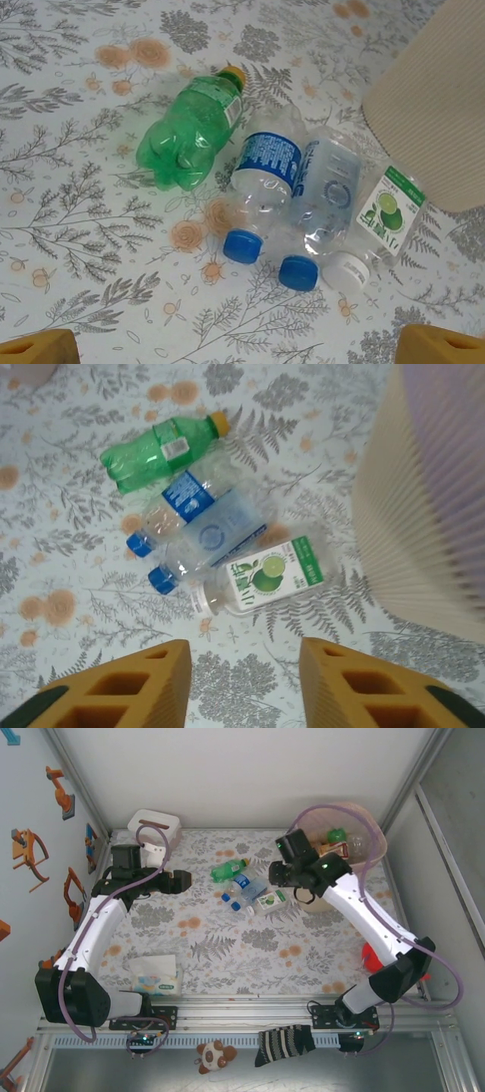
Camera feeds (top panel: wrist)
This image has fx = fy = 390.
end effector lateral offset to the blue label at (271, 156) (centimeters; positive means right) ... 3
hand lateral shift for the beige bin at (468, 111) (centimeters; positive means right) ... 23
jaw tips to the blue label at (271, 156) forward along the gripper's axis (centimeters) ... 26
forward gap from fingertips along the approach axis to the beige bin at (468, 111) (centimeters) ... 32
